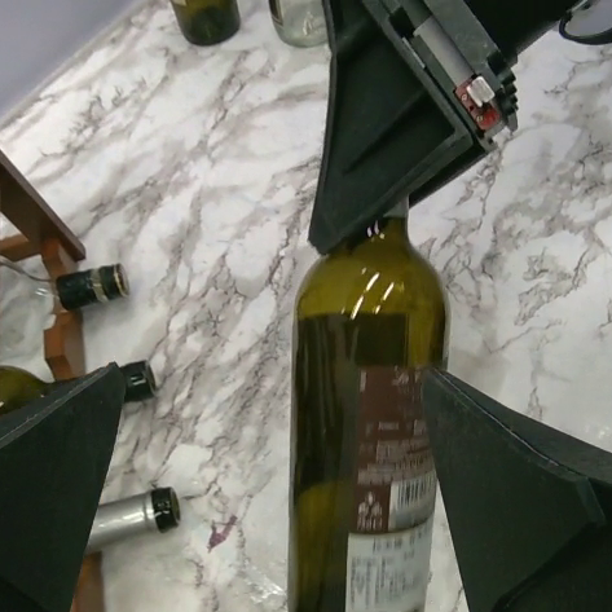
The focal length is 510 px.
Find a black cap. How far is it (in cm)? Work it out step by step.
Position in the image: (164, 498)
Endpoints: (162, 488), (171, 529)
Apparent size = √((171 - 162)² + (529 - 488)²) = 42 px
True size ≈ 2.6 cm
Distance from the camera = focal length · true size / apparent size = 510 · 2.6 / 42 = 31.6 cm
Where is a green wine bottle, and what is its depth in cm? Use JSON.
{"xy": [18, 387], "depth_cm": 36.1}
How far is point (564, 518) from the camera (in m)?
0.07
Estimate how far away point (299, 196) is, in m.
0.47
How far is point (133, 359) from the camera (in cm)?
41.8
